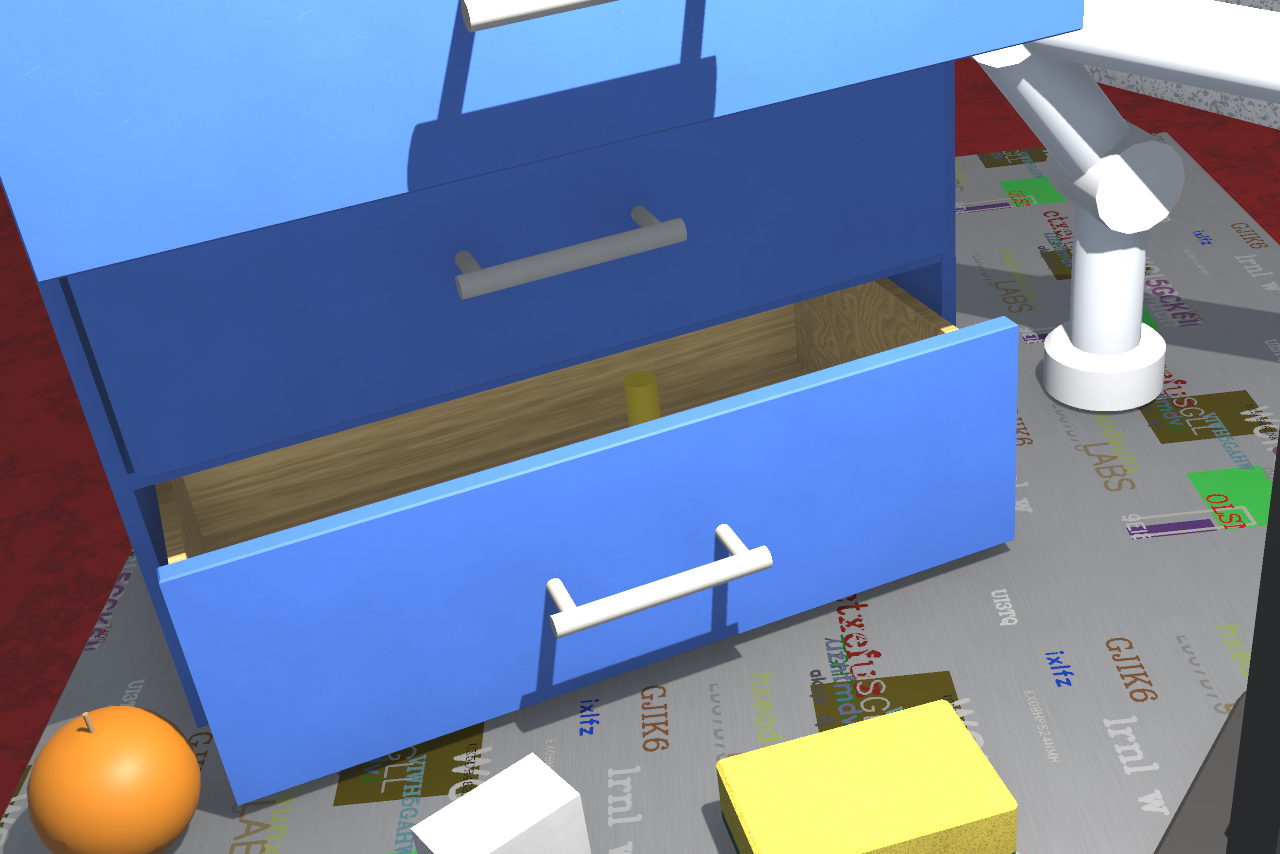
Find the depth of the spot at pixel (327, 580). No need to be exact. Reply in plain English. In this image, the depth of the spot at pixel (327, 580) is roughly 636 mm.
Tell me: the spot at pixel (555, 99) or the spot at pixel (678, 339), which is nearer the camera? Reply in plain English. Between the spot at pixel (678, 339) and the spot at pixel (555, 99), the nearer to the camera turns out to be the spot at pixel (555, 99).
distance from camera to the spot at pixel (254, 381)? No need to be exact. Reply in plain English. The range from the camera to the spot at pixel (254, 381) is 655 mm.
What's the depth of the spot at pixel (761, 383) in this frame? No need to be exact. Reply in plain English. The spot at pixel (761, 383) lies at roughly 954 mm from the camera.
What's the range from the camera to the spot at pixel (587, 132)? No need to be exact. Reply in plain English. The estimated depth of the spot at pixel (587, 132) from the camera is 541 mm.
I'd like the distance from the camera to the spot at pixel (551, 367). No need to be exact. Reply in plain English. The spot at pixel (551, 367) sits 721 mm from the camera.
